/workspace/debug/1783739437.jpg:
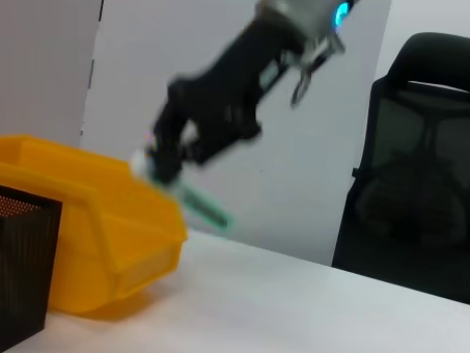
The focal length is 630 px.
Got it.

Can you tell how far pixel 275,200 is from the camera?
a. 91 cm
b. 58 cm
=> a.
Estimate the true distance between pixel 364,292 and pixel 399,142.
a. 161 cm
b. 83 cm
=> a.
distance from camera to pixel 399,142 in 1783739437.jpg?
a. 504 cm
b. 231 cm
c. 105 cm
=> b.
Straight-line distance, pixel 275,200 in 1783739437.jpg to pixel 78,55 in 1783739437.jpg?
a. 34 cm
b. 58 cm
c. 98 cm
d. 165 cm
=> a.
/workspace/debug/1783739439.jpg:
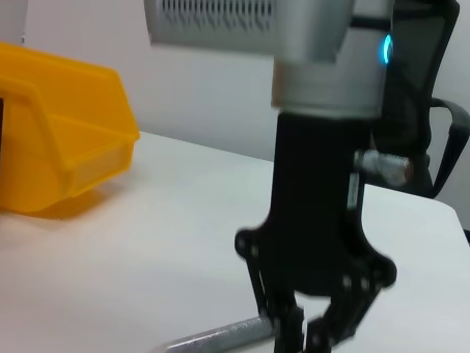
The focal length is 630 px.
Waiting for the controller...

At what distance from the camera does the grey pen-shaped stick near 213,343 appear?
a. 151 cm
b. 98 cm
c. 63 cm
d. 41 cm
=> d.
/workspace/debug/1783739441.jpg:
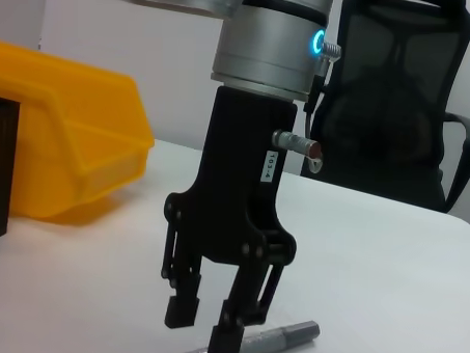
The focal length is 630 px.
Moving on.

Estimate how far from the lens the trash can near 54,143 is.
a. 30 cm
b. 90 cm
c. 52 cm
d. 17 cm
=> c.
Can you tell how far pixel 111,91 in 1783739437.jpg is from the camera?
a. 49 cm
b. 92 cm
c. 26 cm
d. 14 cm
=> b.
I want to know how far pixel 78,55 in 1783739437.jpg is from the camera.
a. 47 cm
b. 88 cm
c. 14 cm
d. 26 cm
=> b.
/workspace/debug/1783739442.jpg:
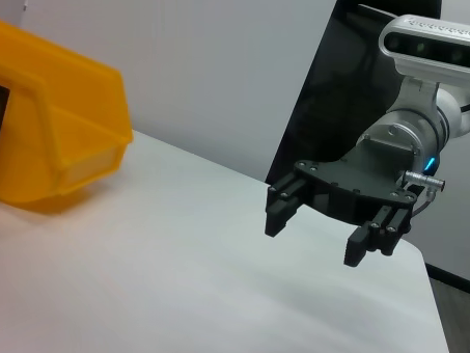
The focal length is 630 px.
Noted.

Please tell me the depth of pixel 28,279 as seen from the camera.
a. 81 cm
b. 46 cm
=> b.
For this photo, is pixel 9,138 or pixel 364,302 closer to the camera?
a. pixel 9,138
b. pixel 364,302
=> a.
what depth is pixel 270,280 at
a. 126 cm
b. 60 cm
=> b.
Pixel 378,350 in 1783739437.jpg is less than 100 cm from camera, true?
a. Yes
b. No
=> a.
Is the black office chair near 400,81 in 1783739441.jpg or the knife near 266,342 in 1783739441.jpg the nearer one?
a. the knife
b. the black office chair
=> a.
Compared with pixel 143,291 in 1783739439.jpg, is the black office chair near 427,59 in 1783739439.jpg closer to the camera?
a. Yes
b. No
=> b.
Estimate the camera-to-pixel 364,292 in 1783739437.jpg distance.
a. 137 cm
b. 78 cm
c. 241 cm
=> b.
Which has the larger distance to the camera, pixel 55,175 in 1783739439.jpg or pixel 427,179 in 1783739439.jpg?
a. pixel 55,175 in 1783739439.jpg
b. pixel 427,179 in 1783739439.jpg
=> b.
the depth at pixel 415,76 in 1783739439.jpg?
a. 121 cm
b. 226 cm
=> b.
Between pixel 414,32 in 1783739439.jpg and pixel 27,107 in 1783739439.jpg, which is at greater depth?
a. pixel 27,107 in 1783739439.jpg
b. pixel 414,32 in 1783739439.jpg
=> b.
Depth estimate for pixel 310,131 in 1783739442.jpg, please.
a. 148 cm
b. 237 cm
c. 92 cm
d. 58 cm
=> b.
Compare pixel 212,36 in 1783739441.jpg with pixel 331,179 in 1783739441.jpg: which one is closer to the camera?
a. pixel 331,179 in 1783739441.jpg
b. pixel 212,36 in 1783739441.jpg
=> b.
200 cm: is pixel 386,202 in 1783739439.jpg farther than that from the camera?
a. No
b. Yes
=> a.
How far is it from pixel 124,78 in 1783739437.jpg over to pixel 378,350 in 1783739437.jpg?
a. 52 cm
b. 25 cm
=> a.
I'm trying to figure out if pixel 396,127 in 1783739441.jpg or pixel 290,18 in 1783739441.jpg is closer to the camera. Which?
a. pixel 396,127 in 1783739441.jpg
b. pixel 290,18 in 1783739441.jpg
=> b.
